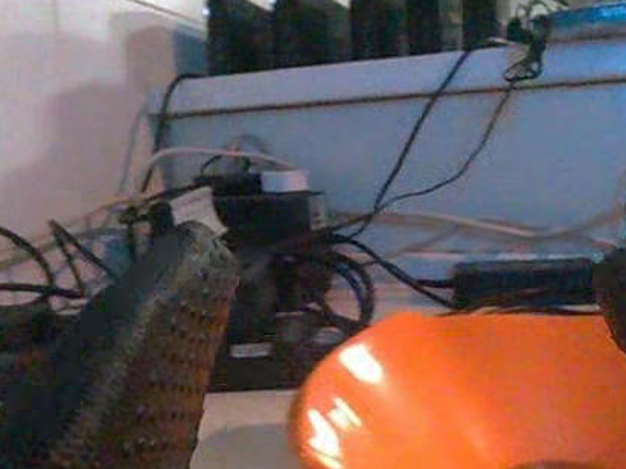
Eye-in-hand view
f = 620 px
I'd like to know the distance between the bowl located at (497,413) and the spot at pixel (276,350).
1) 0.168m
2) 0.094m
1
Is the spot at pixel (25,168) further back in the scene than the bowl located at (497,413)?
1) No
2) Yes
2
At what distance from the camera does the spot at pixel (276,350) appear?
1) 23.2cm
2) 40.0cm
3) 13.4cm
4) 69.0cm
2
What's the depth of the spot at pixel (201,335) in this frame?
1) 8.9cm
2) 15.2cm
1
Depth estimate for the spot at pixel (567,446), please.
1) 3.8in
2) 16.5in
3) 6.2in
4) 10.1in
4
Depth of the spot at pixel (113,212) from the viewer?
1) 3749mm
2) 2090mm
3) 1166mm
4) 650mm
4
